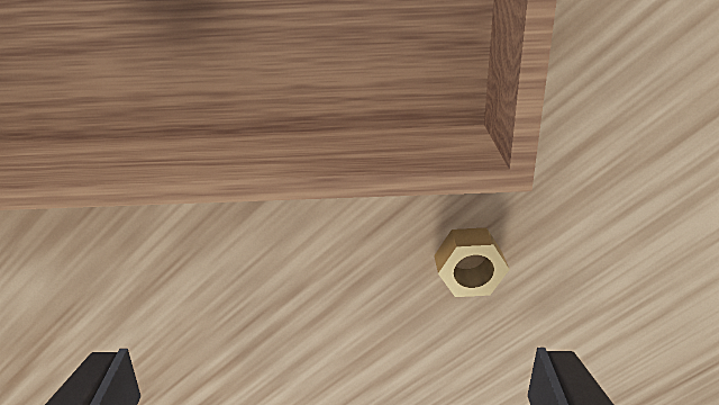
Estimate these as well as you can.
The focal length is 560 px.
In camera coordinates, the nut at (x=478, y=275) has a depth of 241mm.
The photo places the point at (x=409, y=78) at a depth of 202mm.
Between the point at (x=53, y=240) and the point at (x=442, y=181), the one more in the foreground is the point at (x=442, y=181).
